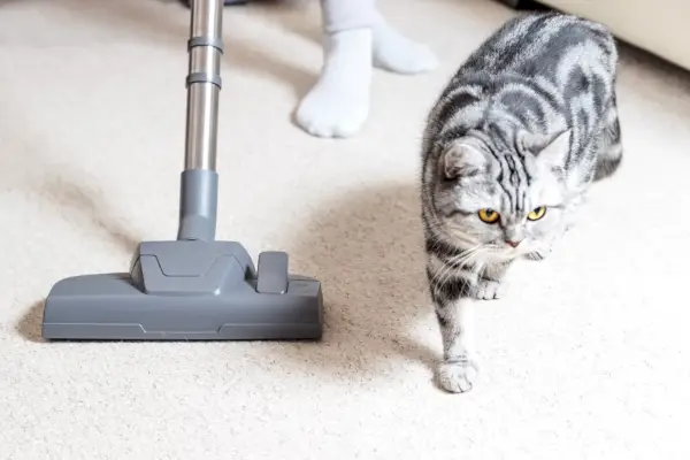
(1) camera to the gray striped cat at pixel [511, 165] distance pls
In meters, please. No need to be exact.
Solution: 1.2 meters.
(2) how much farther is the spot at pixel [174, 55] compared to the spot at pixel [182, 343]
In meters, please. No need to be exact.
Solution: 0.5 meters.
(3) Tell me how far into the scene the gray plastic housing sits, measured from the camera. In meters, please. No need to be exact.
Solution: 1.3 meters.
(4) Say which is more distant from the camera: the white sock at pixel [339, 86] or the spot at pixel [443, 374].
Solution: The white sock at pixel [339, 86].
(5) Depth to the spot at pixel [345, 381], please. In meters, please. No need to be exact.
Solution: 1.3 meters.
